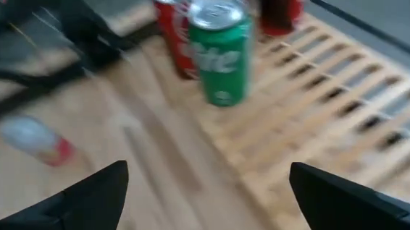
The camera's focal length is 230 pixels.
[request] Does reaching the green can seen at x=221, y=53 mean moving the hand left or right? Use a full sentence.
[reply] Measured against the claw, the green can seen at x=221, y=53 lies right.
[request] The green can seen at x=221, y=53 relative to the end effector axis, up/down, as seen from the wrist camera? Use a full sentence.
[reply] In end-effector coordinates, the vertical delta from the gripper's pointing axis to the green can seen at x=221, y=53 is 45 millimetres up.
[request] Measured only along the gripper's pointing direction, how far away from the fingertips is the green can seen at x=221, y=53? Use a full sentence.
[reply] The forward distance from the fingertips along the gripper's axis to the green can seen at x=221, y=53 is 144 millimetres.
